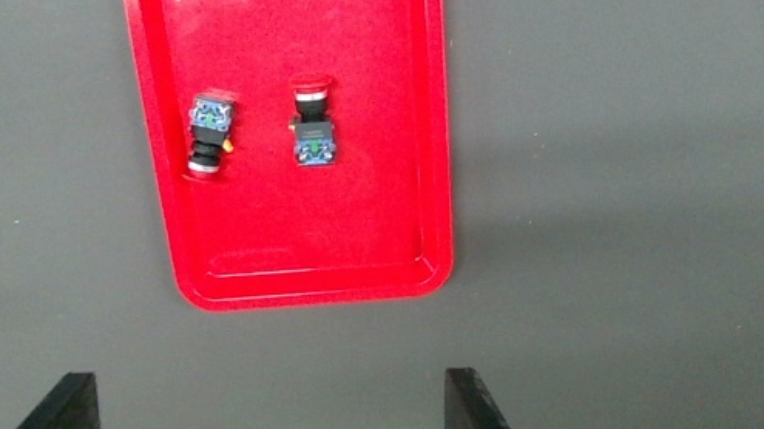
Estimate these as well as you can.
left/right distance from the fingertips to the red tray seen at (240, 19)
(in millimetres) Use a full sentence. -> Centering the tool tip on the red tray seen at (240, 19) calls for a sideways translation of 54 mm to the left.
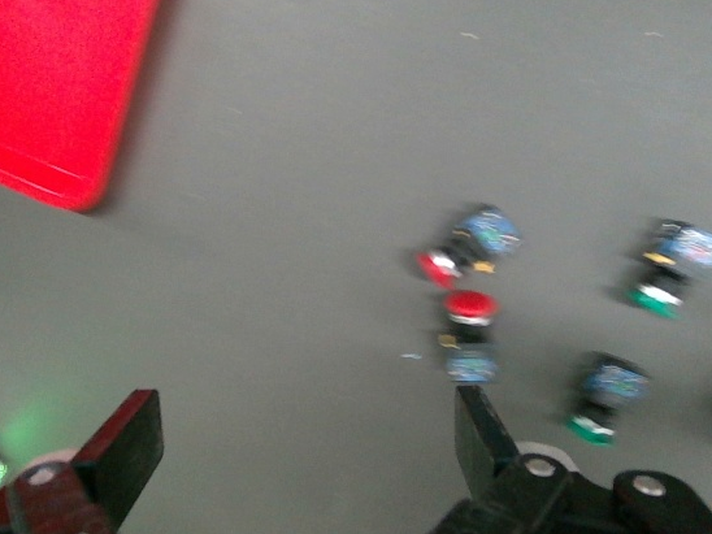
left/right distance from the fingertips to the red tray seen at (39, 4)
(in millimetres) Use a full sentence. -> Centering the tool tip on the red tray seen at (39, 4) calls for a sideways translation of 252 mm to the left.
